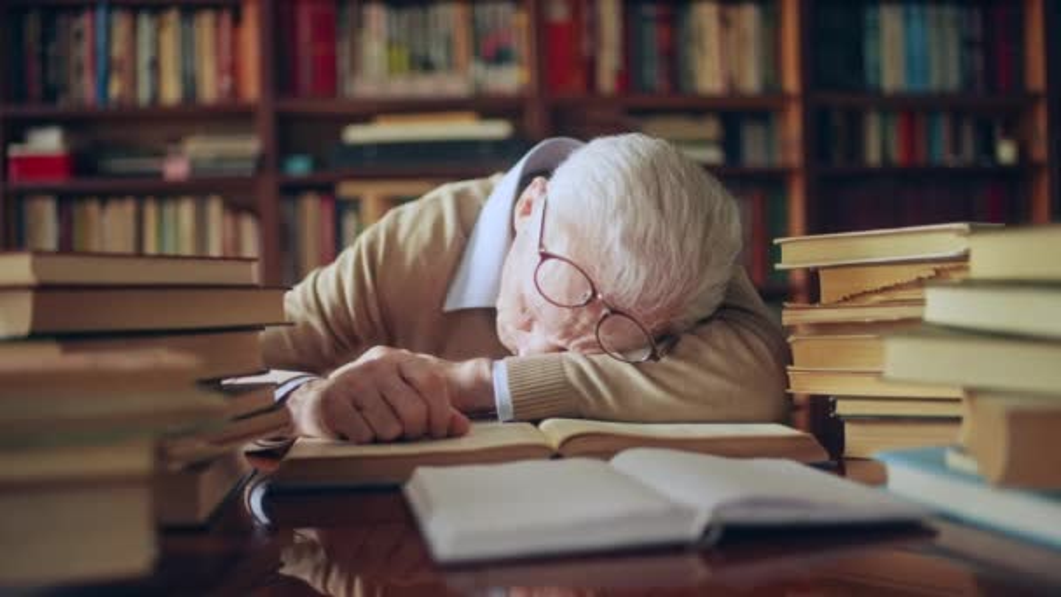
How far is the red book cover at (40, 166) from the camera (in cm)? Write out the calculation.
Endpoints: (9, 169), (72, 167)
Actual span ~ 18.8 cm
Span in the image = sqrt((72 - 9)**2 + (169 - 167)**2) = 63 px
Focal length ~ 1000 px
Depth = focal length * actual span / span in the image = 1000 * 18.8 / 63 = 298.4 cm
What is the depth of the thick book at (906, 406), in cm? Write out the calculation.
Endpoints: (834, 407), (962, 408)
Actual span ~ 11.3 cm
Span in the image = sqrt((962 - 834)**2 + (408 - 407)**2) = 128 px
Depth = focal length * actual span / span in the image = 1000 * 11.3 / 128 = 88.3 cm
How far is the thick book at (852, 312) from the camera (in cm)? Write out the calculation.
Endpoints: (781, 315), (923, 311)
Actual span ~ 13.1 cm
Span in the image = sqrt((923 - 781)**2 + (315 - 311)**2) = 142 px
Depth = focal length * actual span / span in the image = 1000 * 13.1 / 142 = 92.3 cm
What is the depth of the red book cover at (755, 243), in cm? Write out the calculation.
Endpoints: (751, 187), (760, 286)
Actual span ~ 31.4 cm
Span in the image = sqrt((760 - 751)**2 + (286 - 187)**2) = 99 px
Depth = focal length * actual span / span in the image = 1000 * 31.4 / 99 = 317.2 cm
